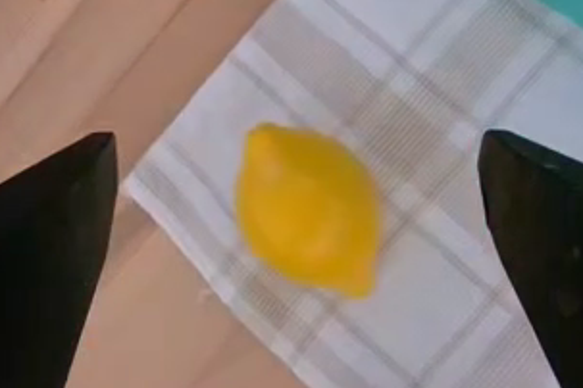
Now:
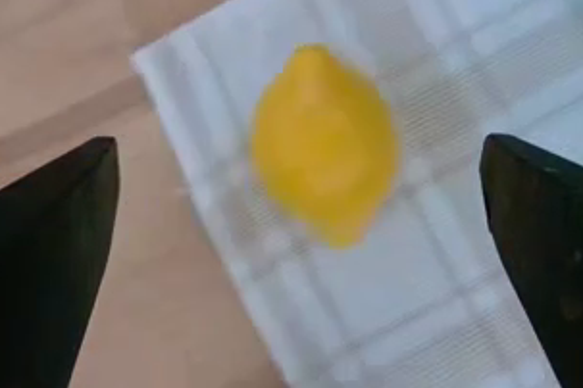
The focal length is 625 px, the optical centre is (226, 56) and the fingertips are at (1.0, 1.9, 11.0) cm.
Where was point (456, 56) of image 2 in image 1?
[403, 79]
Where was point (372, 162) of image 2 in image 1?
[353, 211]
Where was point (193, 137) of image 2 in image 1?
[197, 241]
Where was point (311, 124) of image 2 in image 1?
[282, 199]
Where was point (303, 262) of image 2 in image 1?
[339, 320]
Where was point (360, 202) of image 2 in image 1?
[360, 251]
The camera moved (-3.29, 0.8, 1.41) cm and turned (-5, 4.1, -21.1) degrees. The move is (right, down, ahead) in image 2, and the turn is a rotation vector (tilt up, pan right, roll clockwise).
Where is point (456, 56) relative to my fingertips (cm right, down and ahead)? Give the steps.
Match in image 1: (403, 79)
Lens distortion: small
Corrected for the turn = (403, 79) rotated by (5, -4.1, 21.1) degrees = (346, 79)
Disparity in x = 346 − 456 = -110 px
Pixels from centre = 346 − 226 = 120 px
Depth = (focal length × move right − pixels from centre × move ahead) ÷ disparity = (625 × (-3.29) − 120 × 1.41) ÷ (-110) = (-2056.25 − 169.2) ÷ (-110) = -2225.45 ÷ (-110) = 20.2 cm
Right of the camera = (x − centre x) × depth ÷ focal length = (456 − 226) × 20.2 ÷ 625 = 7.4 cm
Down from the camera = (y − centre y) × depth ÷ focal length = (56 − 56) × 20.2 ÷ 625 = 0.0 cm
Offset = (right, down, depth) − fingertips = (7.4, 0.0, 20.2) − (1.0, 1.9, 11.0) = (6.4, -1.9, 9.2) cm
Between the fingers? no
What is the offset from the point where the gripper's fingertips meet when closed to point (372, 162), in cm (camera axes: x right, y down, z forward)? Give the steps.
Match in image 1: (353, 211)
Lens distortion: small
Corrected for the turn = (353, 211) rotated by (5, -4.1, 21.1) degrees = (254, 180)
Disparity in x = 254 − 372 = -118 px
Pixels from centre = 254 − 226 = 28 px
Depth = (focal length × move right − pixels from centre × move ahead) ÷ disparity = (625 × (-3.29) − 28 × 1.41) ÷ (-118) = (-2056.25 − 39.48) ÷ (-118) = -2095.73 ÷ (-118) = 17.8 cm
Right of the camera = (x − centre x) × depth ÷ focal length = (372 − 226) × 17.8 ÷ 625 = 4.2 cm
Down from the camera = (y − centre y) × depth ÷ focal length = (162 − 56) × 17.8 ÷ 625 = 3.0 cm
Offset = (right, down, depth) − fingertips = (4.2, 3.0, 17.8) − (1.0, 1.9, 11.0) = (3.2, 1.1, 6.8) cm
Between the fingers? no
